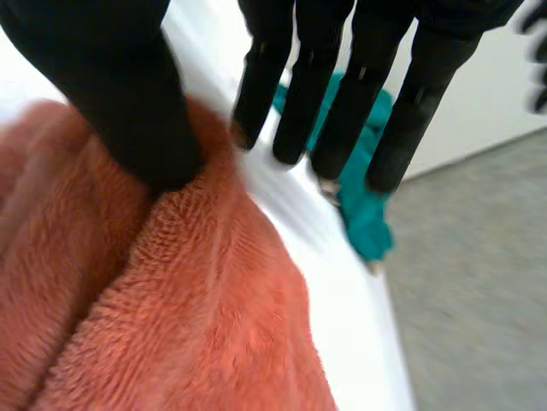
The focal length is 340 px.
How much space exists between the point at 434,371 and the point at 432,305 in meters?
0.124

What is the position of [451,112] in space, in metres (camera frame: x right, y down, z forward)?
(0.428, -0.213, 0.790)

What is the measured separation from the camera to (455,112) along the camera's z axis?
789 mm

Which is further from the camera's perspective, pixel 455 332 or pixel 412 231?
pixel 412 231

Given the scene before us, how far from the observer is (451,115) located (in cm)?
79.3

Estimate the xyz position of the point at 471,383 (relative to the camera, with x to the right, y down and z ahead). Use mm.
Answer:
(348, 312, 577)

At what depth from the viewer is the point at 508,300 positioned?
2.015 feet

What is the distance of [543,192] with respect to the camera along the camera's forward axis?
687 mm

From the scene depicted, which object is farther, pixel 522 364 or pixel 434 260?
pixel 434 260

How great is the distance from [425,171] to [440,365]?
0.458 metres

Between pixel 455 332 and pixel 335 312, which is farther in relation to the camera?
pixel 455 332

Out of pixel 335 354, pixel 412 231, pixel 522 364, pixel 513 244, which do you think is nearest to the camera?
pixel 335 354

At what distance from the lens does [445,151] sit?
0.829 metres

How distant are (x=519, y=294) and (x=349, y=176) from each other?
392mm

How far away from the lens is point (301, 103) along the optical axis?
13.5 cm

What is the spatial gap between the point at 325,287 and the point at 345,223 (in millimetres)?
193

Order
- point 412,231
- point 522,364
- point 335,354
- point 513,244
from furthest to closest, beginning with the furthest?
point 412,231, point 513,244, point 522,364, point 335,354

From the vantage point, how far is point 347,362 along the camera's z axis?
1.289ft

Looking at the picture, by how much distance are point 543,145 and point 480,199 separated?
0.182 meters

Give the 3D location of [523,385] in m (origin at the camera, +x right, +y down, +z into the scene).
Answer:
(0.409, 0.295, 0.540)

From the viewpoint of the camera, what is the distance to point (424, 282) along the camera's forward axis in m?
0.716

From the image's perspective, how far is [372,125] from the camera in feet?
1.890

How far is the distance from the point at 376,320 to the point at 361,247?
129 mm
